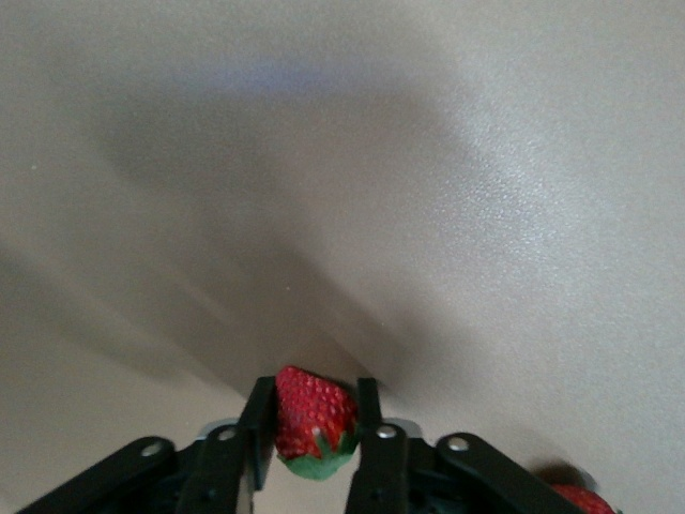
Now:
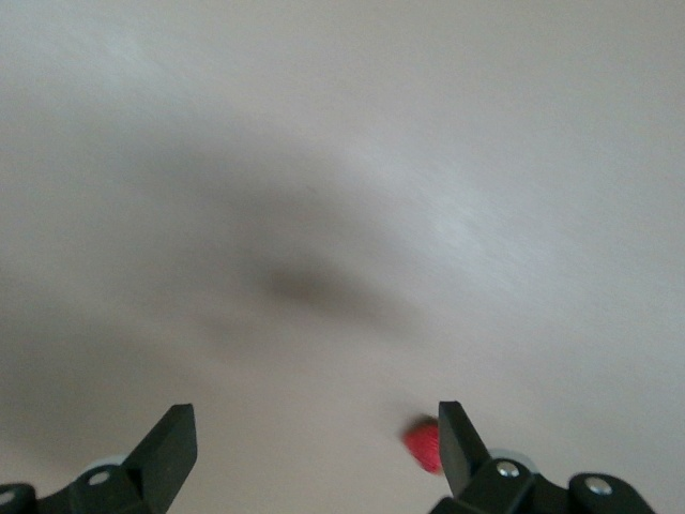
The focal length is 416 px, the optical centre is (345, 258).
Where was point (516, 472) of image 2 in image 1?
on the gripper
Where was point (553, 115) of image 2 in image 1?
out of view
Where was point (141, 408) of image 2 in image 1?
[66, 336]
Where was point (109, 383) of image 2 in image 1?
[12, 276]
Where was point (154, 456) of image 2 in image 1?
on the gripper
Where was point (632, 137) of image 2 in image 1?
out of view
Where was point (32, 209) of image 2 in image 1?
out of view
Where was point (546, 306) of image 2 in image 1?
out of view
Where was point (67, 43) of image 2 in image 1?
out of view
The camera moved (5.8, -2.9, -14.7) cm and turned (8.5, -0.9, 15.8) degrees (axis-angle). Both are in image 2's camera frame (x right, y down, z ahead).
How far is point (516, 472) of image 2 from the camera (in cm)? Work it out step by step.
Same point in image 1: it moves with the camera, so can't triangulate
Estimated depth ≈ 10.1 cm
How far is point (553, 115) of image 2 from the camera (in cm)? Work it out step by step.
Same point in image 1: out of view, so can't triangulate
Estimated depth ≈ 25.1 cm
